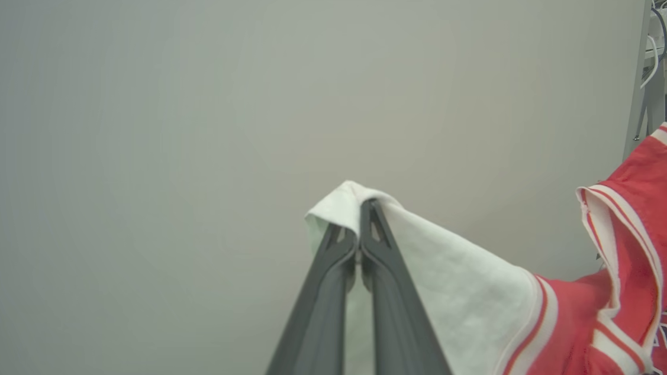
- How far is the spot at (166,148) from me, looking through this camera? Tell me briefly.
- Estimated at 13.6 inches.
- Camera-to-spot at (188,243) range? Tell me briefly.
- Estimated at 14.8 inches.
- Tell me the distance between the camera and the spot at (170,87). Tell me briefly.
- About 13.0 inches.
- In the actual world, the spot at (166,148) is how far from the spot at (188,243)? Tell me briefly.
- Just about 4.8 inches.
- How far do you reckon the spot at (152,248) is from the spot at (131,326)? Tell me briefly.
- Looks like 4.7 inches.
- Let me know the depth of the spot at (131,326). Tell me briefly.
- I'd estimate 15.2 inches.
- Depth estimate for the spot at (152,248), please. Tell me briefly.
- Depth: 14.4 inches.
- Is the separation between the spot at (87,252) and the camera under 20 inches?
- Yes
